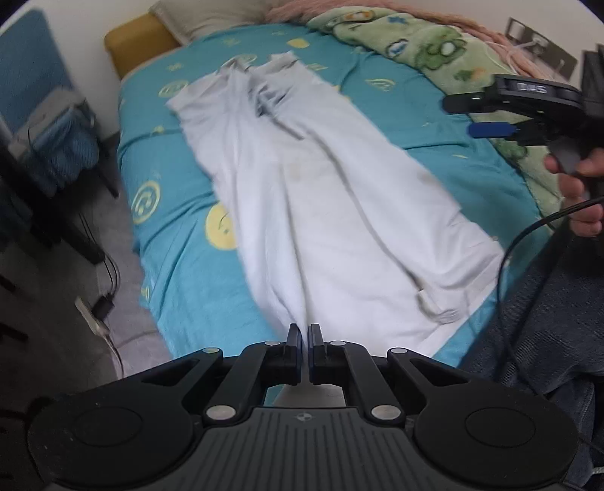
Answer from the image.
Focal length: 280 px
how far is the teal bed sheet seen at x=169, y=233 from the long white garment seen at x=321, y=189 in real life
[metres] 0.207 metres
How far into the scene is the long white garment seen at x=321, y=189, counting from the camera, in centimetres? 34.1 centimetres
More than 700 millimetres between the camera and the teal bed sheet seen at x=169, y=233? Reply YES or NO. NO
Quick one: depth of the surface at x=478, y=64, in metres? 0.416 metres
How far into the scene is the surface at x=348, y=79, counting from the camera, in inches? 21.2 inches
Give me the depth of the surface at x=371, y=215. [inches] 12.4 inches
